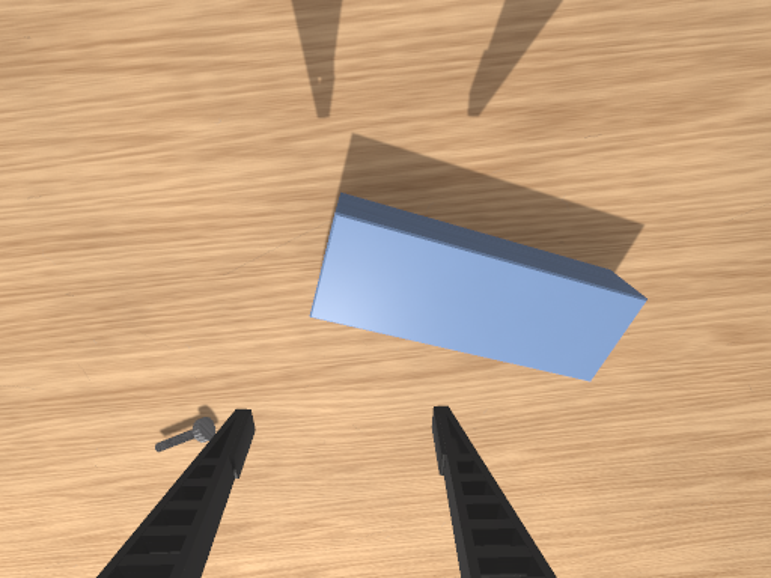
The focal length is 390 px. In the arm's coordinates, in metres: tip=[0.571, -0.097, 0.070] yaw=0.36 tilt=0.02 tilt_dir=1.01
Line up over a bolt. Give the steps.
Bolt: pixel (199, 431)
Where the gripper would land: (352, 306)
Gap right in the picture ≈ -0.094 m
Gap up in the picture ≈ -0.095 m
Picture right, in the arm's axes = (cos(yaw), sin(yaw)) = (cos(0.36), sin(0.36)) = (0.936, 0.352)
Picture up, in the arm's axes = (-sin(yaw), cos(yaw)) = (-0.352, 0.936)
Move = gap right × picture right + gap up × picture up = -0.094 × (0.936, 0.352) + (-0.095) × (-0.352, 0.936) = (-0.055, -0.122) m
Goal = tip + move = (0.571, -0.097) + (-0.055, -0.122) = (0.516, -0.219) m
Length of the move = √((-0.055)² + (-0.122)²) = 0.134 m
Lined up before moving (within 0.02 m)? 0.134 ≥ 0.02, so no
